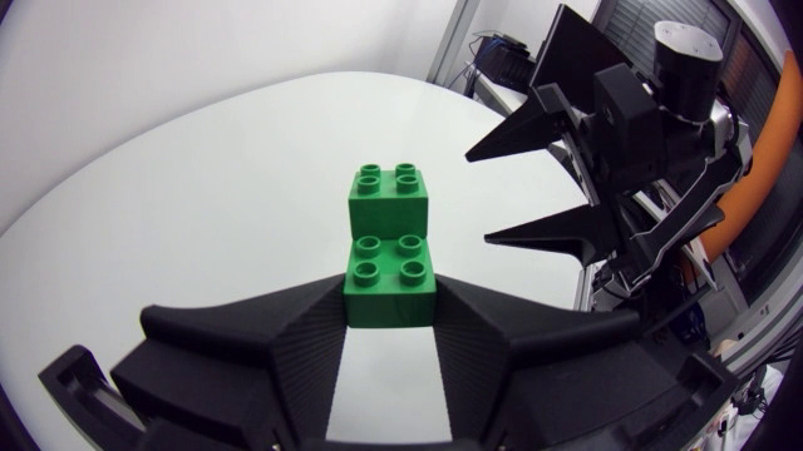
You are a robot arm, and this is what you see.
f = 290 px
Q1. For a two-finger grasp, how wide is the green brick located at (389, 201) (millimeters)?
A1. 31 mm

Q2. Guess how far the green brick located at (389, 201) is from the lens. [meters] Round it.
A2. 0.11 m

